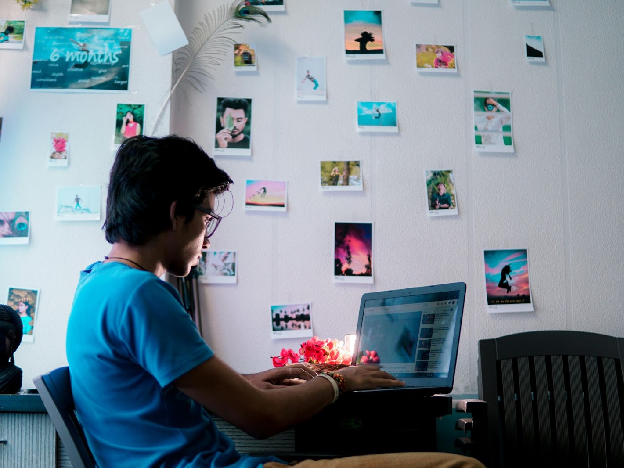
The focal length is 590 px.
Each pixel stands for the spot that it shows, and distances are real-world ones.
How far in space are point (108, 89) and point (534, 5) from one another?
1.83m

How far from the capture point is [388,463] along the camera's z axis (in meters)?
1.01

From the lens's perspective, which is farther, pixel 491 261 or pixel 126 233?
pixel 491 261

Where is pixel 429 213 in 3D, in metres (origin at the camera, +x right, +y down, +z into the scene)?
(0.48, -0.08, 2.43)

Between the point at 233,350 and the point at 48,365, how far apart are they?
0.69 meters

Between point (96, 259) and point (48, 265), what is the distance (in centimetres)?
18

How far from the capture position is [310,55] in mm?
2508

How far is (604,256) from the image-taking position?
2444mm

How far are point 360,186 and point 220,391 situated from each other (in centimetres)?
157

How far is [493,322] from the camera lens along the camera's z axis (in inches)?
93.8

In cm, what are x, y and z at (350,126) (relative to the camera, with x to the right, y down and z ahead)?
(16, -45, 248)

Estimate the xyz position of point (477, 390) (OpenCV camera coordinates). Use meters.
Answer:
(0.65, 0.62, 2.34)

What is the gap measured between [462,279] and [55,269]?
159 cm

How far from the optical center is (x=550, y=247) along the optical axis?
2441 millimetres

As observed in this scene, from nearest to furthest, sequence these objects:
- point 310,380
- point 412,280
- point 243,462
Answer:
1. point 243,462
2. point 310,380
3. point 412,280

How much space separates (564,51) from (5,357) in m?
2.43

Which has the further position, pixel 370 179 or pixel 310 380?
pixel 370 179

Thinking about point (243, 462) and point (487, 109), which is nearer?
point (243, 462)

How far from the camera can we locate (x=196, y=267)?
2373 mm

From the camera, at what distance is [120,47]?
236 centimetres

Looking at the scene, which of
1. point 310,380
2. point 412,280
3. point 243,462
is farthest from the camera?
point 412,280

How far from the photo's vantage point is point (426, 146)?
2.48 m

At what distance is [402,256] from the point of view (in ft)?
7.92
